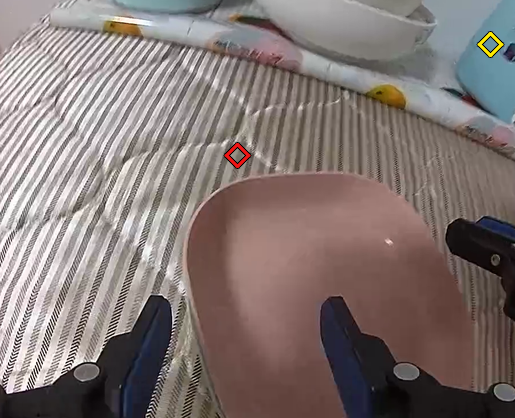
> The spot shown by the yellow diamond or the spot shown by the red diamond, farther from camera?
The spot shown by the yellow diamond, by depth.
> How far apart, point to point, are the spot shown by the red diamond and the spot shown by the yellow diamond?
About 325 mm, straight-line.
